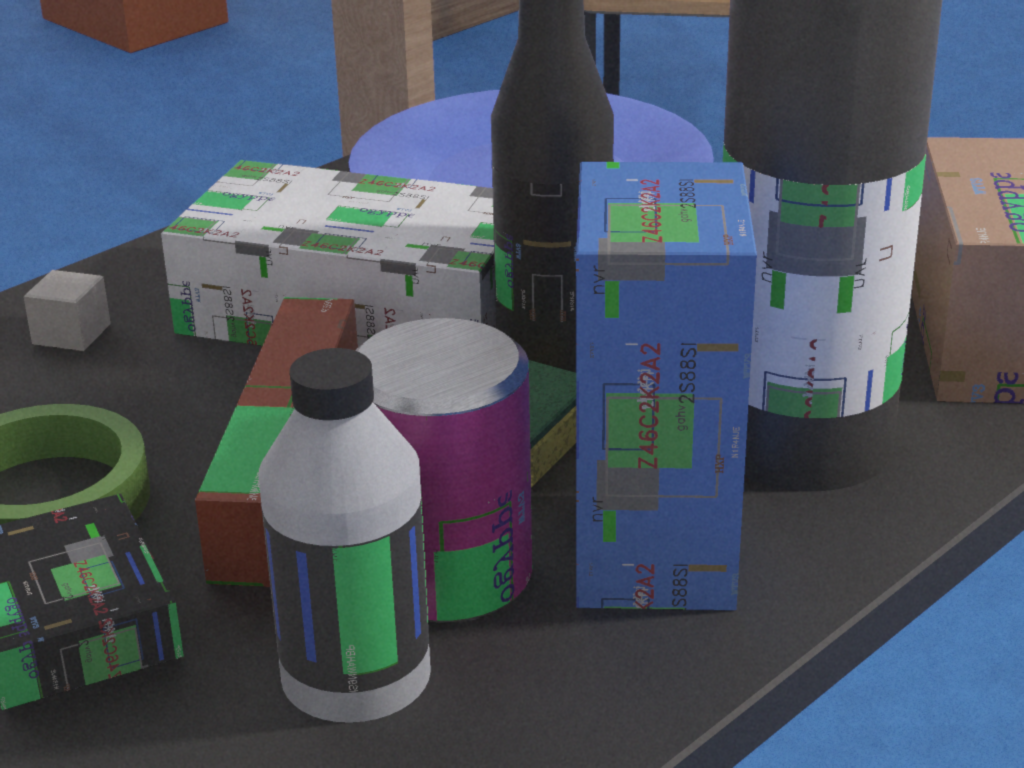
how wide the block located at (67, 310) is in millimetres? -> 45 mm
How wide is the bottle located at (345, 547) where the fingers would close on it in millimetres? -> 59 mm
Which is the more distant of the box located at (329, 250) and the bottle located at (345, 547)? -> the box
